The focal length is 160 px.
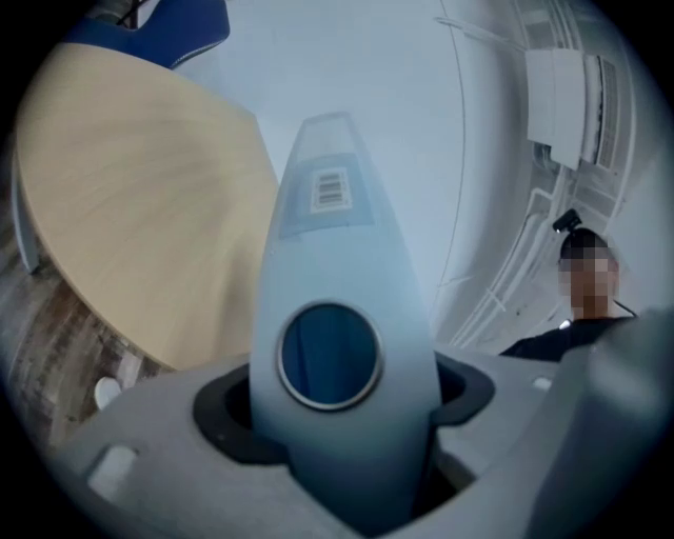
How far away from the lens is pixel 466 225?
57.38 inches

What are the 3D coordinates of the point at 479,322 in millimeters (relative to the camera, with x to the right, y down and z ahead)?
(2366, 930, 2115)

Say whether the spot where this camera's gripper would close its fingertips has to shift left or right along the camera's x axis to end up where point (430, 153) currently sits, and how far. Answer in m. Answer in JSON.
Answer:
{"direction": "right", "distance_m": 0.668}

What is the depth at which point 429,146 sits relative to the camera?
0.919 metres

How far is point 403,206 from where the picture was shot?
1193mm

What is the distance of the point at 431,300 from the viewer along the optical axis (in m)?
2.213

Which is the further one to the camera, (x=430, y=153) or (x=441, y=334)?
(x=441, y=334)

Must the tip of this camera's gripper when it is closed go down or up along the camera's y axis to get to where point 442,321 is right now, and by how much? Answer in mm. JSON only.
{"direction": "down", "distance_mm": 1072}

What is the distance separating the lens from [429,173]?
41.27 inches

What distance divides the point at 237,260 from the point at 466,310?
134.99 inches

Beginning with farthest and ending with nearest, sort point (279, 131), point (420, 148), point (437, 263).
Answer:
1. point (437, 263)
2. point (420, 148)
3. point (279, 131)

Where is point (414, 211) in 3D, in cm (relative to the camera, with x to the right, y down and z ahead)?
(62.6, -48.6, 123.5)

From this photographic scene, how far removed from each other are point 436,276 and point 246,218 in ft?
6.901

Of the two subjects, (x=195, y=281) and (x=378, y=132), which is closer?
(x=195, y=281)

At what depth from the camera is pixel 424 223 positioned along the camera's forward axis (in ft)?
4.375

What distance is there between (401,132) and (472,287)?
9.017ft

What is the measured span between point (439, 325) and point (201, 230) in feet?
12.821

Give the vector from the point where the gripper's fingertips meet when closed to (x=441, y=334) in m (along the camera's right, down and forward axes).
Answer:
(2.385, 1.514, 3.124)

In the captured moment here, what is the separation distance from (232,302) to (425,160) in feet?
4.699

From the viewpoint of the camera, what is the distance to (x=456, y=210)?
1309 mm

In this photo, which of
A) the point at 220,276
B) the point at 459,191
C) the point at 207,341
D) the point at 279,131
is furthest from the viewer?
the point at 459,191

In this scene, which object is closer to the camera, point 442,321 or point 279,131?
point 279,131

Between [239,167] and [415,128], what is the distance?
1.131 metres

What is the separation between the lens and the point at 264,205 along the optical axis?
64.4 centimetres

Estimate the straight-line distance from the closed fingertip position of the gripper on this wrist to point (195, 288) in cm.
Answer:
30.2

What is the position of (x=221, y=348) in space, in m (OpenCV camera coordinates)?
(-0.236, 0.161, 0.253)

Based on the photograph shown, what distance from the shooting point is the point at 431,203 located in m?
1.219
